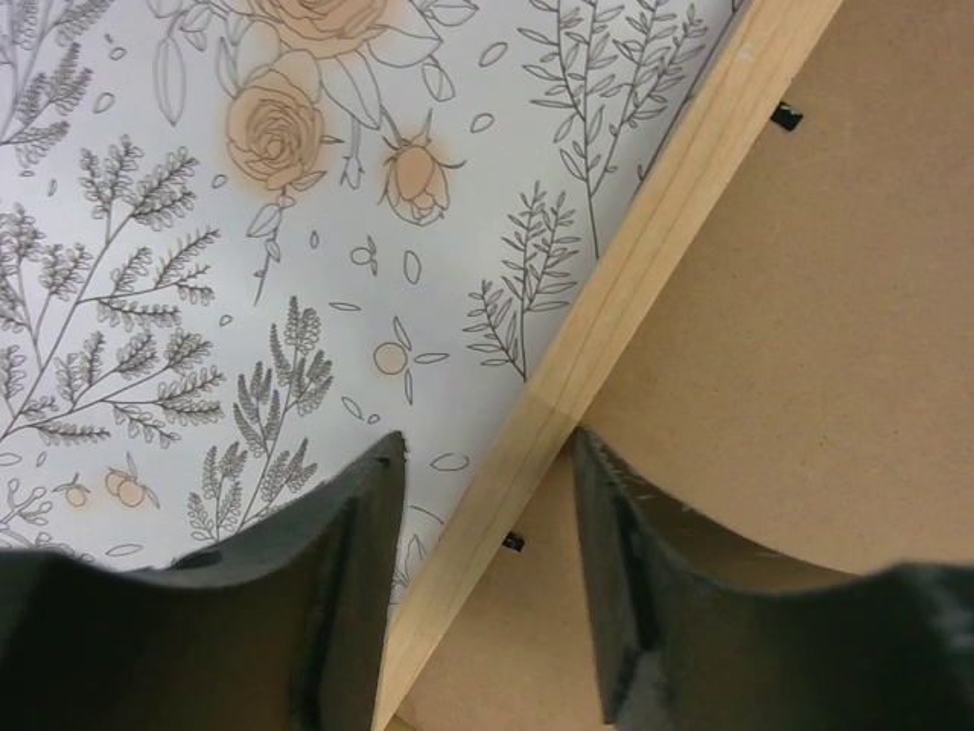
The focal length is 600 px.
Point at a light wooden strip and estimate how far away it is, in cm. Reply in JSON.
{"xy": [779, 31], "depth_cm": 12.0}
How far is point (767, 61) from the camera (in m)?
0.12
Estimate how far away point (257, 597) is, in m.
0.06
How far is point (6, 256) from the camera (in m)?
0.17
